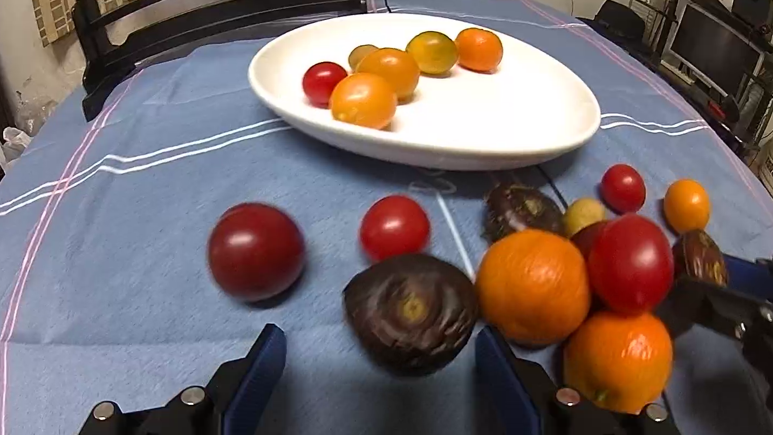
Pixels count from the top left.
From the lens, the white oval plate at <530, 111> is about 22.0 centimetres away.
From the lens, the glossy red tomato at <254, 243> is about 10.9 centimetres away.
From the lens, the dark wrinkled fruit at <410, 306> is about 10.1 centimetres away.
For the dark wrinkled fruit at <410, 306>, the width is 4.1 centimetres.
